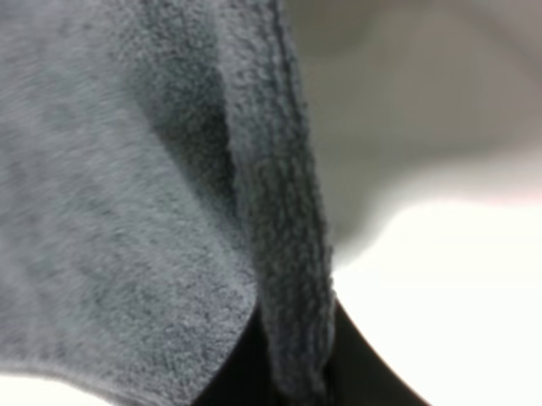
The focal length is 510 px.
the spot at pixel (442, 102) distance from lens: 15 centimeters
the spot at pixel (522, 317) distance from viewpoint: 17 centimeters
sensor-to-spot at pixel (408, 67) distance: 15 centimeters
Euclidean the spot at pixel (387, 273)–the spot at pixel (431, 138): 5 centimeters
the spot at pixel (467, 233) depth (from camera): 16 centimeters
